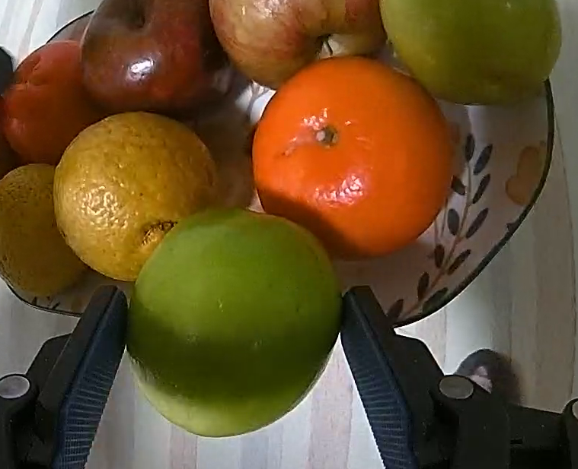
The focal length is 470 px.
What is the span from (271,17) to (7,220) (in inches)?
5.10

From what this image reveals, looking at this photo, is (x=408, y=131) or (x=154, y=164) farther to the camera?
(x=154, y=164)

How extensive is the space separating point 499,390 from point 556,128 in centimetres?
9.5

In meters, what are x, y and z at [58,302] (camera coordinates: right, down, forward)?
(-0.102, 0.033, 0.193)

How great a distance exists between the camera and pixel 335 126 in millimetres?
124

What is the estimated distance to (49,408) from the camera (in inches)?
2.63

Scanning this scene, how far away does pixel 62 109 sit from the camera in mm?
179

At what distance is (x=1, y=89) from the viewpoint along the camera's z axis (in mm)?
131

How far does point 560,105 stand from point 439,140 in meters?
0.069

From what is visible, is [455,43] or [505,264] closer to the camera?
[455,43]

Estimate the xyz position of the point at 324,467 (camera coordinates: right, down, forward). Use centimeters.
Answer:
(1.6, 9.1, 16.7)

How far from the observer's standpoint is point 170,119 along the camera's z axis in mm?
156

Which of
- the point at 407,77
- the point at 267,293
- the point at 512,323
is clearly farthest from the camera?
the point at 512,323

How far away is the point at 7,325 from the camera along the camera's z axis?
244mm

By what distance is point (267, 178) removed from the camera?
13.5 cm

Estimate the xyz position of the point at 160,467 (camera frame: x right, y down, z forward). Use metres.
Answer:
(-0.055, 0.109, 0.192)

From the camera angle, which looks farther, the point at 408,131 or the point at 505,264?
the point at 505,264

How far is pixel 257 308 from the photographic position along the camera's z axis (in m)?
0.100

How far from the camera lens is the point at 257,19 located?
133 mm

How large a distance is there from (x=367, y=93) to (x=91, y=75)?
0.107 metres

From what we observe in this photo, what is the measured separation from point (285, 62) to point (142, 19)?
57 mm

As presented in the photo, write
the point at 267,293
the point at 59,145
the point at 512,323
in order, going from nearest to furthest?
the point at 267,293 → the point at 512,323 → the point at 59,145

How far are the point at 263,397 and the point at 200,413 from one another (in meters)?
0.016
